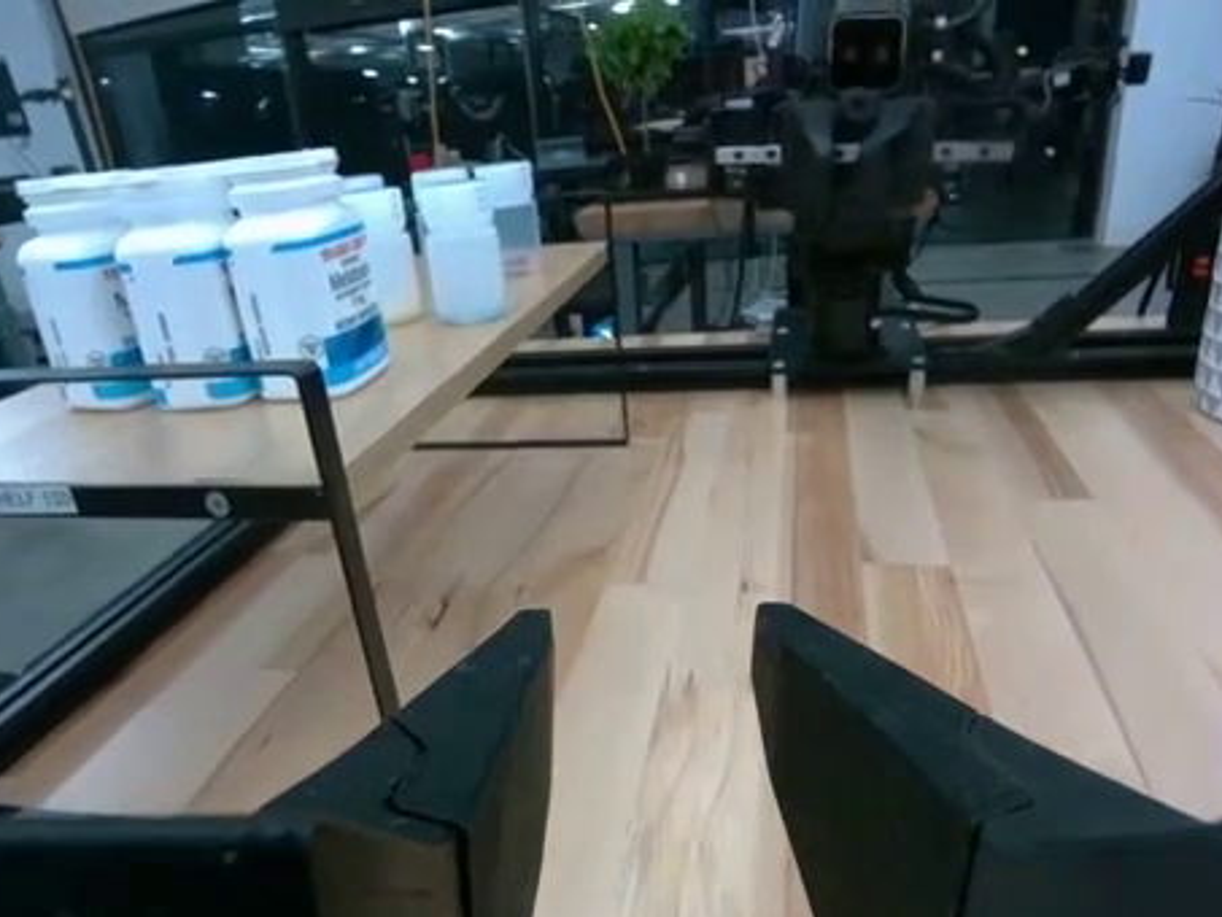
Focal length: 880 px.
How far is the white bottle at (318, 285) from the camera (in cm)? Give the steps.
Real size ≈ 4.6 cm
Opposite edges: (238, 301), (373, 275)
Apparent size = √((373 − 238)² + (301 − 275)²) = 137 px
Distance = focal length × real size ÷ apparent size = 880 × 4.6 ÷ 137 = 29.5 cm
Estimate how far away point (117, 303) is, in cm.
30.6
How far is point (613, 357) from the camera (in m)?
0.80
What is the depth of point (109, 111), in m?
4.08
